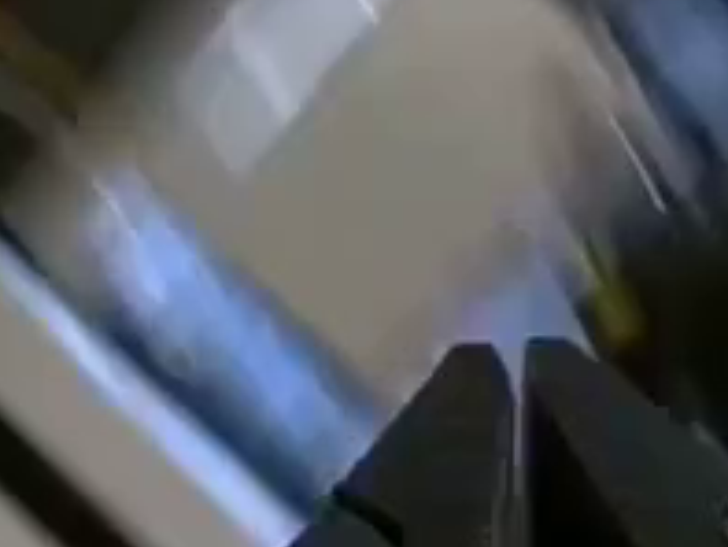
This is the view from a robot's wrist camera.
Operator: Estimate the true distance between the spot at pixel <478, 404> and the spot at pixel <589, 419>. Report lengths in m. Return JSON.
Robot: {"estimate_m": 0.008}
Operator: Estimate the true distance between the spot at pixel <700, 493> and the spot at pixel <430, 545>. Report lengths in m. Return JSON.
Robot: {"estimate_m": 0.018}
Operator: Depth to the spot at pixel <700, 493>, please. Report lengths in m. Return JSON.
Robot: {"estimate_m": 0.074}
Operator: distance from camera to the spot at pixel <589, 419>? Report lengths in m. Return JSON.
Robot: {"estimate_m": 0.087}
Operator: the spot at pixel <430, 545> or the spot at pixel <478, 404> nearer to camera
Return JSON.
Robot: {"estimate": "spot at pixel <430, 545>"}
